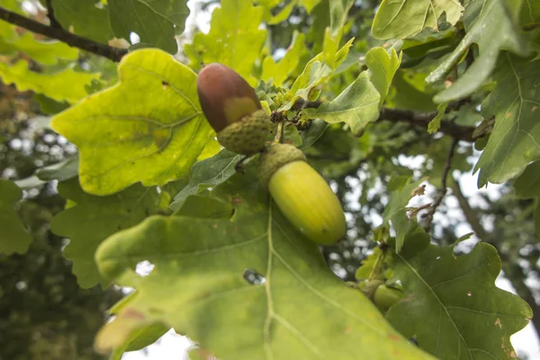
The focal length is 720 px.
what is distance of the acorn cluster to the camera 20.3 cm.
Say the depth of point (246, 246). 19.4 cm.
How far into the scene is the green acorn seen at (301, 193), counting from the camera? 19.4 cm.
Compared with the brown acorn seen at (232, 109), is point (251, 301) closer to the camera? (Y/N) Y.
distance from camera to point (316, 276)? 19.2 cm.
